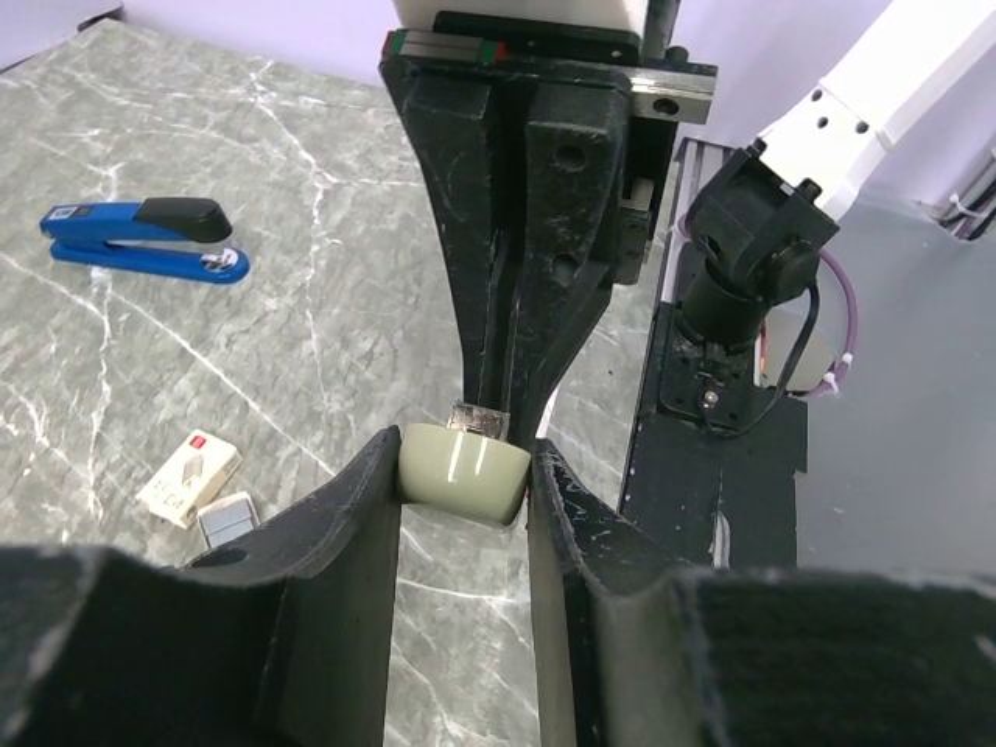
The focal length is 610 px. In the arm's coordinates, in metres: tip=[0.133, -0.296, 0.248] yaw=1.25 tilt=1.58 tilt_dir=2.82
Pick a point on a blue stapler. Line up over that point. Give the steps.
Blue stapler: pixel (109, 234)
Going straight down, the gripper lands at: (471, 449)
Error right in the picture ≈ -0.276 m
Error up in the picture ≈ 0.291 m
Picture right, in the arm's axes = (cos(yaw), sin(yaw)) = (cos(1.25), sin(1.25)) = (0.315, 0.949)
Picture up, in the arm's axes = (-sin(yaw), cos(yaw)) = (-0.949, 0.315)
Move = error right × picture right + error up × picture up = -0.276 × (0.315, 0.949) + 0.291 × (-0.949, 0.315) = (-0.363, -0.170) m
Target = tip + move = (0.133, -0.296) + (-0.363, -0.170) = (-0.230, -0.466) m
Length of the move = √((-0.363)² + (-0.170)²) = 0.401 m
Lined up to begin with (within 0.02 m)? 0.401 ≥ 0.02, so no
